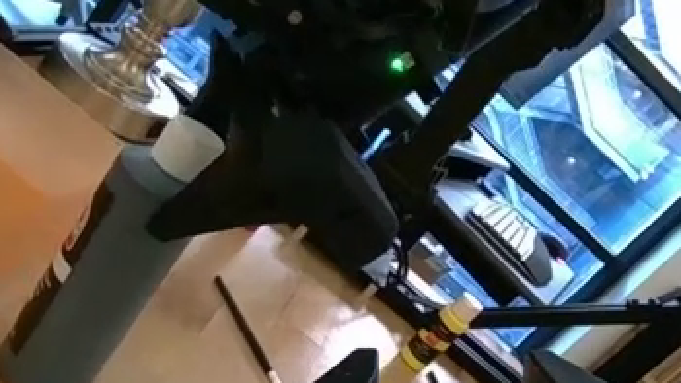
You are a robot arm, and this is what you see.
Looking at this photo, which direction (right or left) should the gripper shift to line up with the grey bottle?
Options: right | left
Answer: left
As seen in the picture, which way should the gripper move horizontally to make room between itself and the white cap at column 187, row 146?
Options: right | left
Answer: right
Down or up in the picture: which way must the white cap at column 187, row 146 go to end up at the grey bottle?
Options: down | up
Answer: down
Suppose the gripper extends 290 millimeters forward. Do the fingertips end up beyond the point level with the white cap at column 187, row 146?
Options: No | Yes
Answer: Yes
